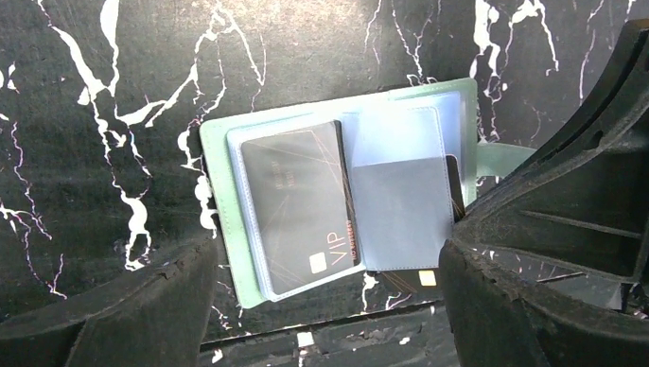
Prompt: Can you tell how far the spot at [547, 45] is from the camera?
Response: 10.2in

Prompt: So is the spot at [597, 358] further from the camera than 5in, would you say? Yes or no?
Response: no

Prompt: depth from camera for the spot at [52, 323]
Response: 2.8in

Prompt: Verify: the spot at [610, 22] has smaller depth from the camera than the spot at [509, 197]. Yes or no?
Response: no

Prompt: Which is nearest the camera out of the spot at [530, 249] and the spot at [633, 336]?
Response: the spot at [633, 336]

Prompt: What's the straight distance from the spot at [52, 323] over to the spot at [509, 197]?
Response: 6.9in

